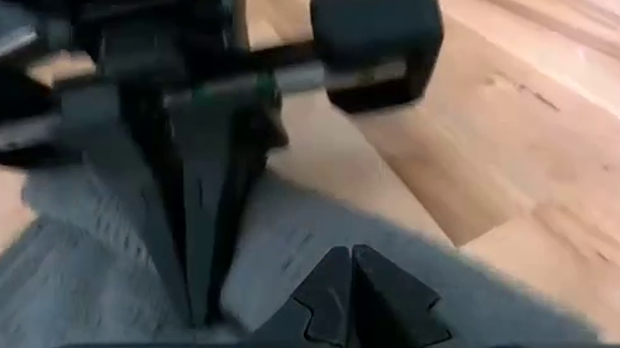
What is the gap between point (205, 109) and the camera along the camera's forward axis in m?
0.138

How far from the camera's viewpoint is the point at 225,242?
139 mm

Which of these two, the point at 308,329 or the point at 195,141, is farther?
the point at 195,141

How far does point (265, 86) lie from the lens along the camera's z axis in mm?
142

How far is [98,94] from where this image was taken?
135mm

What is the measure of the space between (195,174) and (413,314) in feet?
0.295

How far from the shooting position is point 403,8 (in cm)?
13.5

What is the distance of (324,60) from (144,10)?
0.061m

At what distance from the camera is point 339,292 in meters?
0.074

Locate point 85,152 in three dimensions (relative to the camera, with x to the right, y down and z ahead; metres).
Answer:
(-0.074, -0.007, 0.137)

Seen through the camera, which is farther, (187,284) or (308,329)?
(187,284)

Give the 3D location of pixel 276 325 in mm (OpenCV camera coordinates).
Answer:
(-5, 24, 63)

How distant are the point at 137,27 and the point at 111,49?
1.1 cm

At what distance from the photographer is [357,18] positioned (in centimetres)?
13.6

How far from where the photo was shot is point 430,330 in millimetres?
61

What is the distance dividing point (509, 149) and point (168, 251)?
6.51 inches

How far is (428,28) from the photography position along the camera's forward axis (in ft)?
0.437

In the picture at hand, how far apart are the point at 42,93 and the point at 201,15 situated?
8.4 centimetres

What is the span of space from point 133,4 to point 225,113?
0.151 ft

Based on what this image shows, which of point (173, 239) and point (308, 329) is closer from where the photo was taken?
point (308, 329)

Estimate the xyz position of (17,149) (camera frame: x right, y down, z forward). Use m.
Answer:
(-0.126, -0.010, 0.178)
